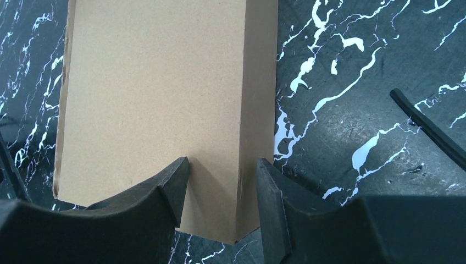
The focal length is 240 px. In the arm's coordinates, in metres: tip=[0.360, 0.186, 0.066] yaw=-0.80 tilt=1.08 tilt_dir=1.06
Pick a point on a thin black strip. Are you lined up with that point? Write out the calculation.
Thin black strip: at (455, 152)
Where the gripper would land, going straight down: (220, 162)
Gap right in the picture ≈ 0.128 m
Gap up in the picture ≈ 0.004 m
Picture right, in the arm's axes = (cos(yaw), sin(yaw)) = (cos(-0.80), sin(-0.80)) = (0.697, -0.717)
Picture up, in the arm's axes = (-sin(yaw), cos(yaw)) = (0.717, 0.697)
Move = gap right * picture right + gap up * picture up = 0.128 * (0.697, -0.717) + 0.004 * (0.717, 0.697) = (0.092, -0.089) m
Target = tip + move = (0.360, 0.186) + (0.092, -0.089) = (0.452, 0.097) m
Distance to move = sqrt(0.092^2 + (-0.089)^2) = 0.128 m
Lined up (within 0.02 m)? 0.128 >= 0.02, so no
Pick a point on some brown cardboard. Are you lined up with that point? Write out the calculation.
Brown cardboard: at (167, 97)
Where the gripper would land, going straight down: (220, 162)
Gap right in the picture ≈ -0.035 m
Gap up in the picture ≈ 0.044 m
Picture right, in the arm's axes = (cos(yaw), sin(yaw)) = (cos(-0.80), sin(-0.80)) = (0.697, -0.717)
Picture up, in the arm's axes = (-sin(yaw), cos(yaw)) = (0.717, 0.697)
Move = gap right * picture right + gap up * picture up = -0.035 * (0.697, -0.717) + 0.044 * (0.717, 0.697) = (0.007, 0.056) m
Target = tip + move = (0.360, 0.186) + (0.007, 0.056) = (0.367, 0.242) m
Distance to move = sqrt(0.007^2 + 0.056^2) = 0.056 m
Lined up (within 0.02 m)? 0.056 >= 0.02, so no
